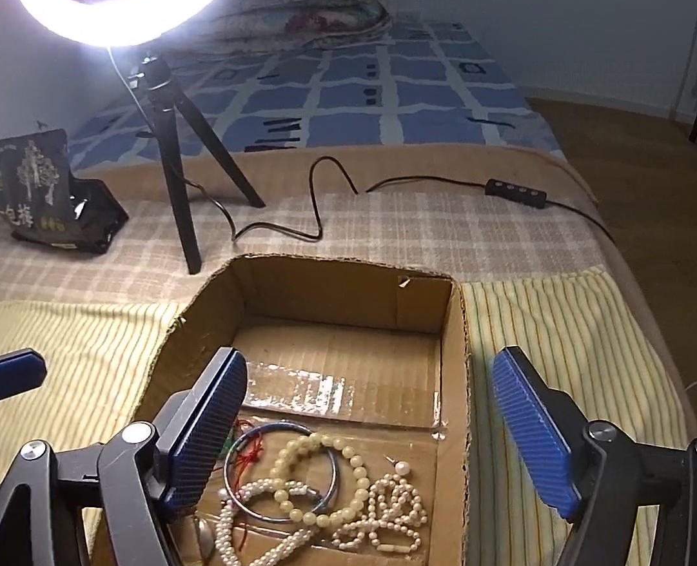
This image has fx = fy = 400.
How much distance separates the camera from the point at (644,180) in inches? Estimated at 38.8 inches.
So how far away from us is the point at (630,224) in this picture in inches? 33.9 inches from the camera.
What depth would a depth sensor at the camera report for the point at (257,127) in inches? About 23.6 inches from the camera.
